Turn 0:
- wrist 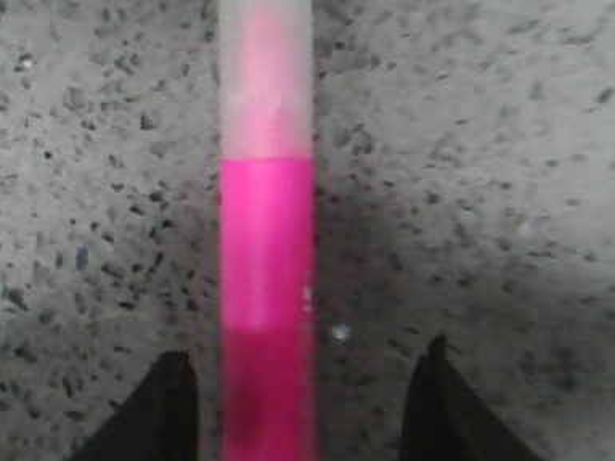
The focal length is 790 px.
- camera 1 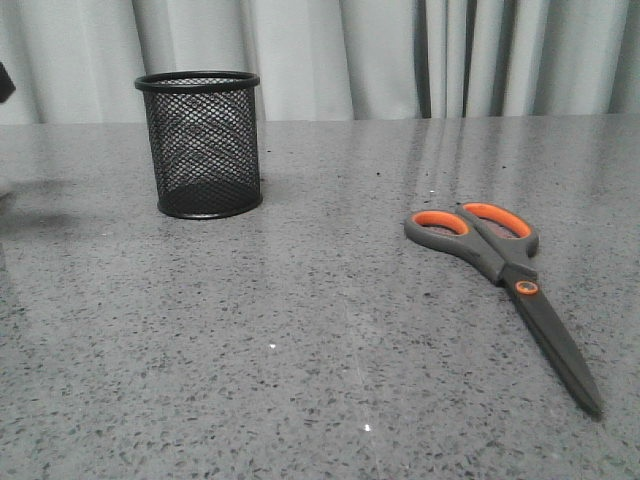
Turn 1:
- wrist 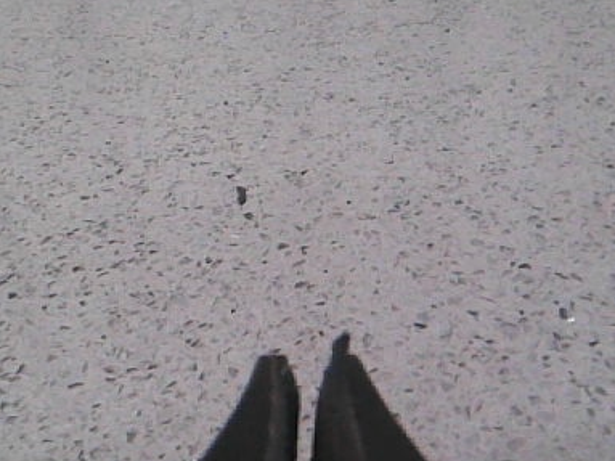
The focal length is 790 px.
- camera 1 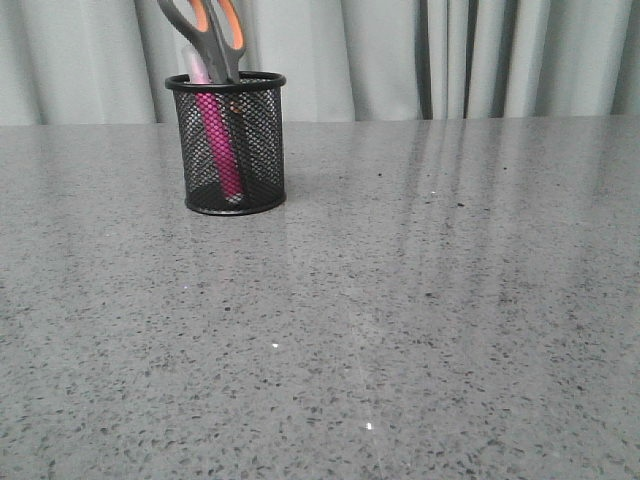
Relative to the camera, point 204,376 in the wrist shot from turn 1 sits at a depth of 18 cm.
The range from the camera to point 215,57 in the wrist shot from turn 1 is 31 cm.
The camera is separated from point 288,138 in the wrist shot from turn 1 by 26 cm.
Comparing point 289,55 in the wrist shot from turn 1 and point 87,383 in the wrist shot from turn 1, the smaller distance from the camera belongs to point 87,383 in the wrist shot from turn 1.
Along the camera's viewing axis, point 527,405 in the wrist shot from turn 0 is 15 cm out.
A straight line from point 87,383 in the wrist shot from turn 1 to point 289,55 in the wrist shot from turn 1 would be 17 cm long.
